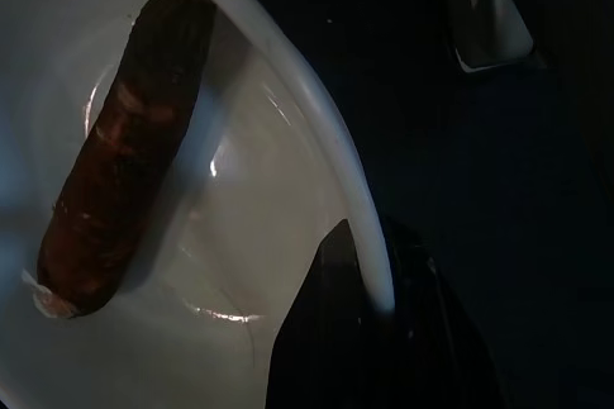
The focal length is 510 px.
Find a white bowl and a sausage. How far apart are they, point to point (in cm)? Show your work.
White bowl: at (144, 389), depth ≈ 14.8 cm
Sausage: at (101, 210), depth ≈ 12.9 cm
Gap across the image ≈ 5.3 cm
Depth gap = 14.8 − 12.9 = 1.9 cm
Straight-line distance = √(gap across the image² + depth gap²) = √(5.3² + 1.9²) = 5.6 cm
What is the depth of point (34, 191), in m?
0.153
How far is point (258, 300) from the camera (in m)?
0.139
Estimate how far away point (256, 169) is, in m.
0.127
